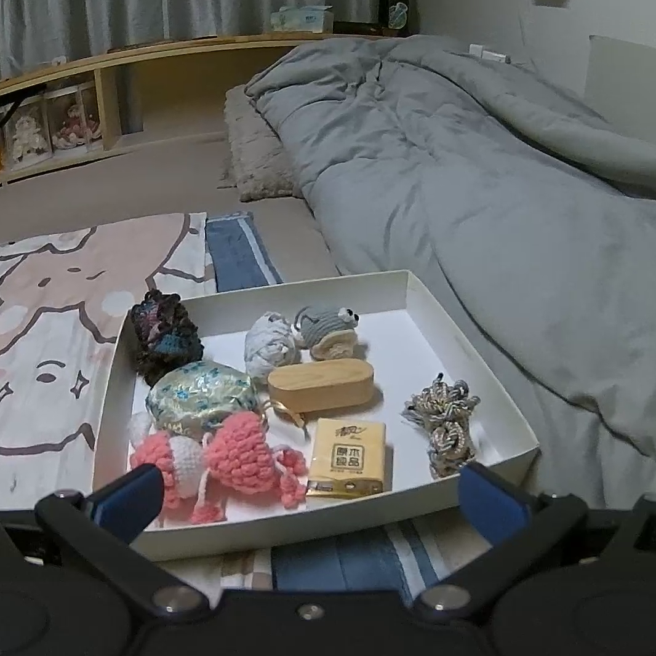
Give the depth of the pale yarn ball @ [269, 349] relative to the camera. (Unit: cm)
40.6

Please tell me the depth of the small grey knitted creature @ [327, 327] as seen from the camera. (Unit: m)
0.426

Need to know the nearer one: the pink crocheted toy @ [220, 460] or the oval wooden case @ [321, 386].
pink crocheted toy

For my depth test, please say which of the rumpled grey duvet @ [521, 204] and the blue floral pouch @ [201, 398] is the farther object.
rumpled grey duvet

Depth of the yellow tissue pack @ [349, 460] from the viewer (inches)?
12.7

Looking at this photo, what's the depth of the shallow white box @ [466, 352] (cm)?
39.9

